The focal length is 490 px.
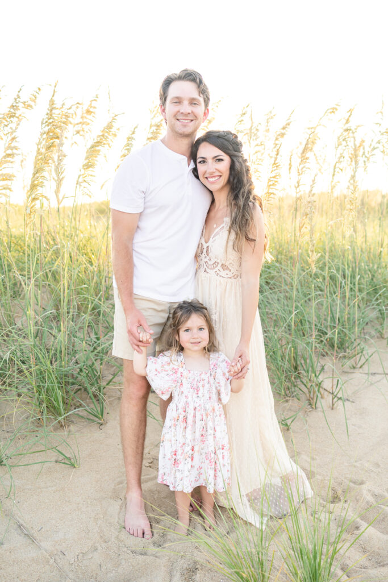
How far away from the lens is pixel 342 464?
3.33 meters

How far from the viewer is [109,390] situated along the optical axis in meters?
3.93

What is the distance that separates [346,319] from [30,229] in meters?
2.68

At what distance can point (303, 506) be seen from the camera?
293cm

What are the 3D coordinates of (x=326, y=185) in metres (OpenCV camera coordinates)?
(1.45, -1.16, 5.36)

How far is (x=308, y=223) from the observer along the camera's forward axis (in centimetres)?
349

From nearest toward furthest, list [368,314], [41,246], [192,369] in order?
[192,369]
[41,246]
[368,314]

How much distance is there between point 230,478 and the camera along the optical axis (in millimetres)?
2898

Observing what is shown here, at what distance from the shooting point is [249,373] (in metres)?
2.94

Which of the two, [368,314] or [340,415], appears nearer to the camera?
[340,415]

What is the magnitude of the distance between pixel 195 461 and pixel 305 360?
1.38 metres

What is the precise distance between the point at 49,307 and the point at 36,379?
23.3 inches

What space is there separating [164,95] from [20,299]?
2.06m

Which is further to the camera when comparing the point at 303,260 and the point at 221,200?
the point at 303,260

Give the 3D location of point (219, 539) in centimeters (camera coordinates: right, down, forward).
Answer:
(11, 107, 211)

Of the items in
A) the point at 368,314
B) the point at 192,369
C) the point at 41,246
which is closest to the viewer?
the point at 192,369

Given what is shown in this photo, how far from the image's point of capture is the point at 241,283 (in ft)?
9.44

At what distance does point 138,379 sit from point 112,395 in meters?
1.03

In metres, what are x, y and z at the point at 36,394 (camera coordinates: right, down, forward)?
(-1.07, 0.70, 3.31)

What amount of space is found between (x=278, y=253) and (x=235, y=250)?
2.20 metres

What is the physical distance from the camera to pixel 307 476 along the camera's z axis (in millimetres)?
3205

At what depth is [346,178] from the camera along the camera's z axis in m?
4.77

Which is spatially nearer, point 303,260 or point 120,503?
point 120,503
